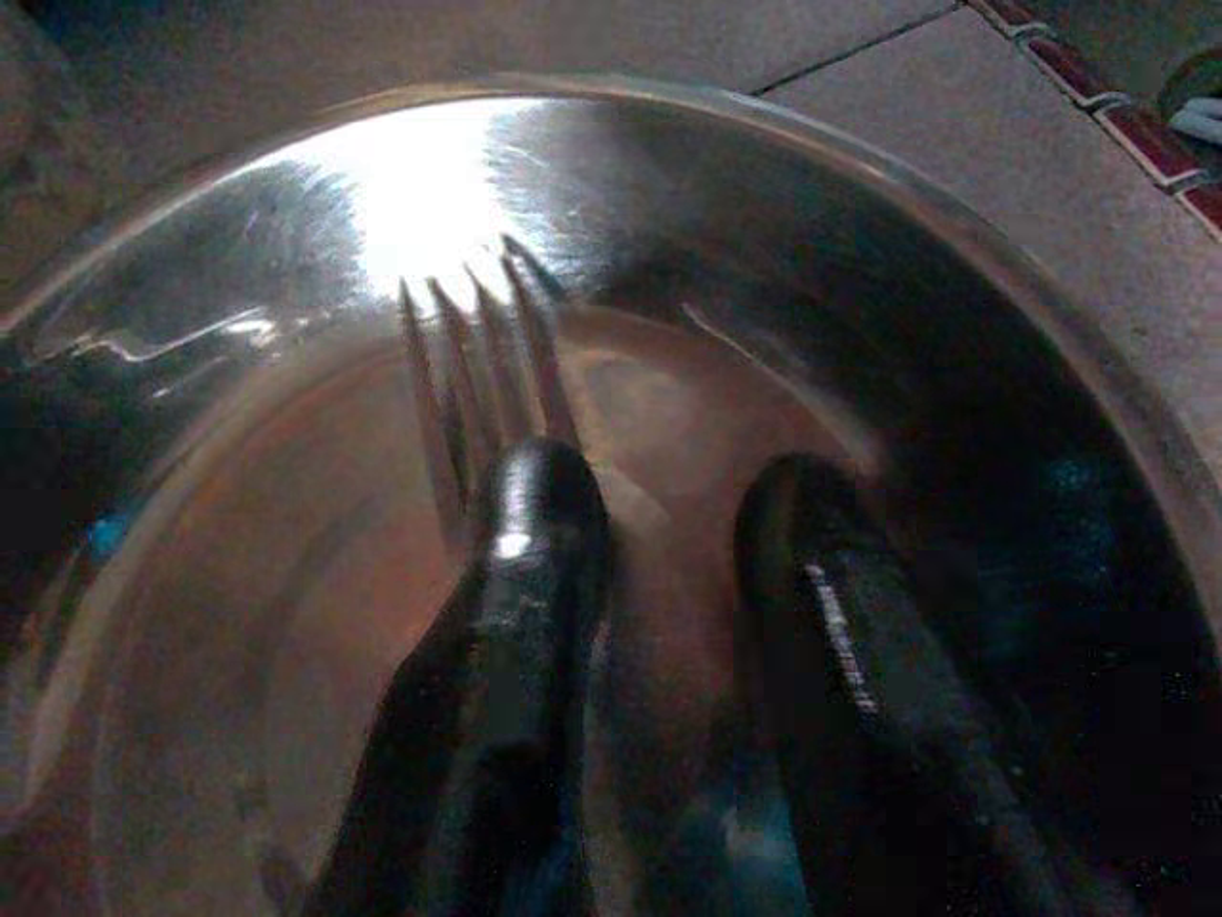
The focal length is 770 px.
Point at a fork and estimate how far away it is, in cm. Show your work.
Pixel: (485, 367)
Edge pixels: (417, 405), (560, 382)
Size in pixels = √((560 − 417)² + (405 − 382)²) = 145 px
True size ≈ 2.4 cm
Depth = focal length × true size / size in pixels = 770 × 2.4 / 145 = 12.7 cm
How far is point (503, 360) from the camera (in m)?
0.125
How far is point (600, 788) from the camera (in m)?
0.092
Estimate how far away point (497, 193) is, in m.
0.121
